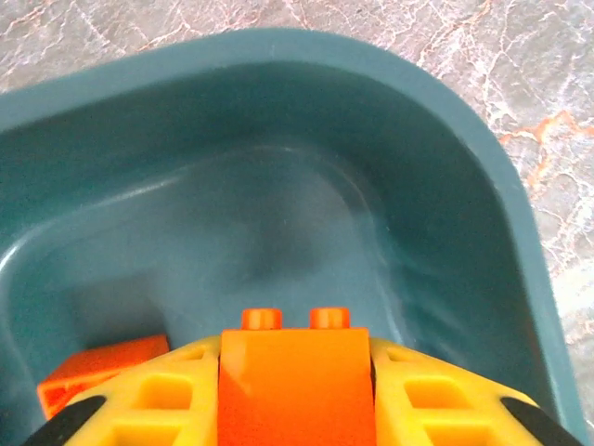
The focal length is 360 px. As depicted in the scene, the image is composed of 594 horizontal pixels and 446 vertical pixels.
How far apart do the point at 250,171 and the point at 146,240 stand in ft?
0.138

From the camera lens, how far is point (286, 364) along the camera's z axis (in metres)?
0.077

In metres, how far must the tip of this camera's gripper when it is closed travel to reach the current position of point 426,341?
0.053

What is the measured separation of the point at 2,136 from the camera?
5.9 centimetres

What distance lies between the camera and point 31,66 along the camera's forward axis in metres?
0.115

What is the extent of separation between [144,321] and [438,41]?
0.470 ft

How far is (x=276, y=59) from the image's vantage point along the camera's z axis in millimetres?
62

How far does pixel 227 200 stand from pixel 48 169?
52mm

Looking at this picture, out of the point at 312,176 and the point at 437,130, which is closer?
the point at 437,130

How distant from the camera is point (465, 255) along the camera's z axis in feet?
0.284

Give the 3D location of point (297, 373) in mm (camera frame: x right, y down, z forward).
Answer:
(-1, 32, 76)

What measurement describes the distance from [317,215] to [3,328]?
11.1 centimetres

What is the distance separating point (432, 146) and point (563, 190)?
0.101 metres

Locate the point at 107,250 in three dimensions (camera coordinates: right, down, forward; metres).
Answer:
(-0.065, 0.010, 0.121)

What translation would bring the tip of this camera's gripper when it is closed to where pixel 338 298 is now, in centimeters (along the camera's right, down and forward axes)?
(1.3, -0.6, 3.9)

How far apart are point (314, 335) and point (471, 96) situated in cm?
10.7

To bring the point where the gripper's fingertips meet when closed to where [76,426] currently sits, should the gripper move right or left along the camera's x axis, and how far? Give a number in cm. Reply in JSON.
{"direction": "left", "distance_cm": 3.4}

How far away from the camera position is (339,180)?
0.411 feet

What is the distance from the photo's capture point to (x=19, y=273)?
116mm

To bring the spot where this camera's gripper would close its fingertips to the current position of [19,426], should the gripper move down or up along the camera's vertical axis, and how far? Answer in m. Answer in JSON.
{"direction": "down", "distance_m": 0.035}

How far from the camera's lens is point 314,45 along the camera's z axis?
62 mm

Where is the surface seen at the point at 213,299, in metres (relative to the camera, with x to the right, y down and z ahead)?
(-0.031, 0.028, 0.128)

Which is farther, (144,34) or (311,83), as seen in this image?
(144,34)

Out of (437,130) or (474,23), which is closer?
(437,130)

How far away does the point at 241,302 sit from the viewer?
0.423 ft
